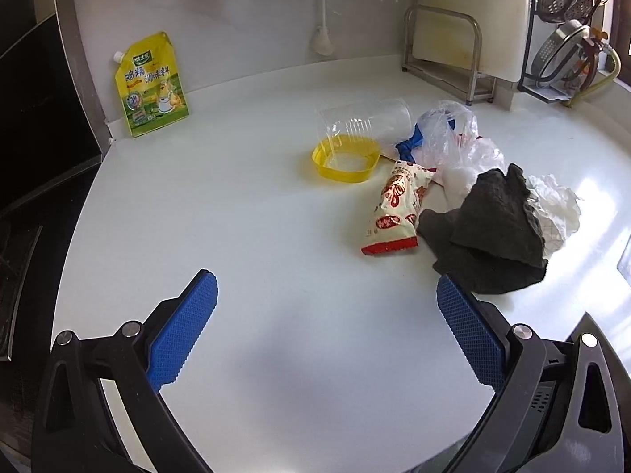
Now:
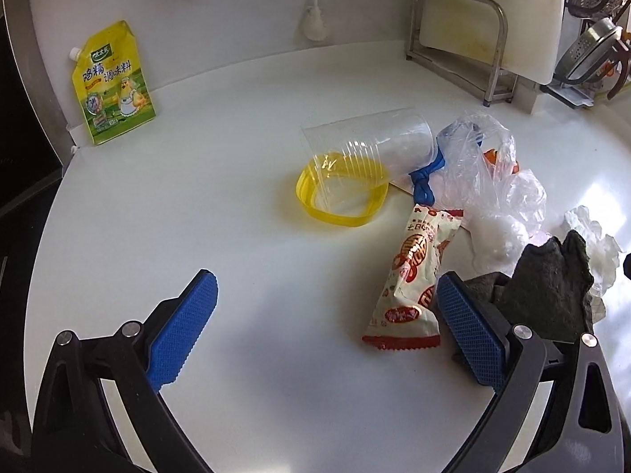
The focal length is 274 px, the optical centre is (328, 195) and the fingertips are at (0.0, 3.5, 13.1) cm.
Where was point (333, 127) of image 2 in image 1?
[340, 109]
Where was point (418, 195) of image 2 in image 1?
[402, 159]
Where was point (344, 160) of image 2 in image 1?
[347, 131]
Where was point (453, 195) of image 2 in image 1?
[429, 160]
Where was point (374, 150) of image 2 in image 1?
[368, 124]
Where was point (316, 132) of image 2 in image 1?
[328, 113]
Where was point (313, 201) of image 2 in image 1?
[325, 164]
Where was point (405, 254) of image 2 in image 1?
[389, 186]
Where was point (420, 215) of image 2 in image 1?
[401, 164]
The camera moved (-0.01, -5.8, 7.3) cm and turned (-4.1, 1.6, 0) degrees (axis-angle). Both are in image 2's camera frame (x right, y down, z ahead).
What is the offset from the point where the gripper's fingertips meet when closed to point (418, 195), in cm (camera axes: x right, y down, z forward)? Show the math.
Same point in image 1: (402, 159)
Lens distortion: small
Without the rotation = (402, 159) rotated by (4.1, -1.6, 0) degrees = (395, 139)
Parallax in y = 139 − 195 = -56 px
Pixels from centre = 139 − 195 = -56 px
Depth = (focal length × move down − pixels from centre × move ahead) / parallax = (274 × (-5.8) − (-56) × 7.3) / (-56) = (-1589.2 − (-408.8)) / (-56) = -1180.4 / (-56) = 21.1 cm
Right of the camera ≈ 7.2 cm
Down from the camera ≈ 0.0 cm
Offset = (right, down, depth) − fingertips = (7.2, 0.0, 21.1) − (0.0, 3.5, 13.1) = (7.2, -3.5, 8.0) cm
Between the fingers? no
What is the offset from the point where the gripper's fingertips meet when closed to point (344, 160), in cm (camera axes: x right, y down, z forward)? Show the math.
Same point in image 1: (347, 131)
Lens distortion: small
Without the rotation = (347, 131) rotated by (4.1, -1.6, 0) degrees = (340, 110)
Parallax in y = 110 − 160 = -50 px
Pixels from centre = 110 − 195 = -85 px
Depth = (focal length × move down − pixels from centre × move ahead) / parallax = (274 × (-5.8) − (-85) × 7.3) / (-50) = (-1589.2 − (-620.5)) / (-50) = -968.7 / (-50) = 19.4 cm
Right of the camera = (x − centre x) × depth / focal length = (344 − 328) × 19.4 / 274 = 1.1 cm
Down from the camera = (y − centre y) × depth / focal length = (160 − 195) × 19.4 / 274 = -2.5 cm
Offset = (right, down, depth) − fingertips = (1.1, -2.5, 19.4) − (0.0, 3.5, 13.1) = (1.1, -6.0, 6.3) cm
Between the fingers? no
